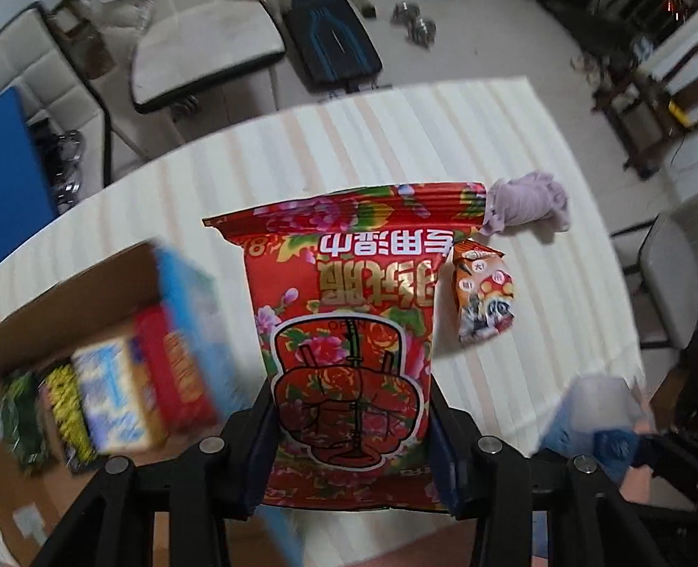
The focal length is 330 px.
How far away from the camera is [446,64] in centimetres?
119.8

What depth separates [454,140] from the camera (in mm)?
328

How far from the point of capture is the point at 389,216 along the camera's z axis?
90 mm

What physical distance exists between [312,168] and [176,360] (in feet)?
0.707

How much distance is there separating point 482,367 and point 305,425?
0.786 feet

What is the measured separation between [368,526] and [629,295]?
4.859 feet

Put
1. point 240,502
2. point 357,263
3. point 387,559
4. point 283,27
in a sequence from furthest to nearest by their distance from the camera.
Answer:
point 283,27
point 387,559
point 357,263
point 240,502

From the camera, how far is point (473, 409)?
11.16 inches

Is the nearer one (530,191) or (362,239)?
(362,239)

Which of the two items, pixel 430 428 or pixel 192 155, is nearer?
pixel 430 428

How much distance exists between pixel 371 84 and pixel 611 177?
1.232 m

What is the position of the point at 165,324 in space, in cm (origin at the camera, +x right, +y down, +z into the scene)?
(-15.6, 3.4, 24.9)

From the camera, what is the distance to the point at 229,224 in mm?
96

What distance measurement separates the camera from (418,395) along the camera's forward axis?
91 millimetres

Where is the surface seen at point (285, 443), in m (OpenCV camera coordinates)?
(-0.022, 0.055, 0.103)

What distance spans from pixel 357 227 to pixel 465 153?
0.295m

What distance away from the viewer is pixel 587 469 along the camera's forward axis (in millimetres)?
60

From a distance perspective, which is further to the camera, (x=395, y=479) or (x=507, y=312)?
(x=507, y=312)

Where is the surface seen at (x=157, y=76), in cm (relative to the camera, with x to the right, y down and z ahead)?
(-50.0, -54.4, 63.5)

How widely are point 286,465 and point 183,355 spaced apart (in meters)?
0.184

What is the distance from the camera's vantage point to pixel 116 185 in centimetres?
28.9

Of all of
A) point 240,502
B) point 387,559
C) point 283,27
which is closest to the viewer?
point 240,502

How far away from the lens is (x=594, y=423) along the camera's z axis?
121 millimetres
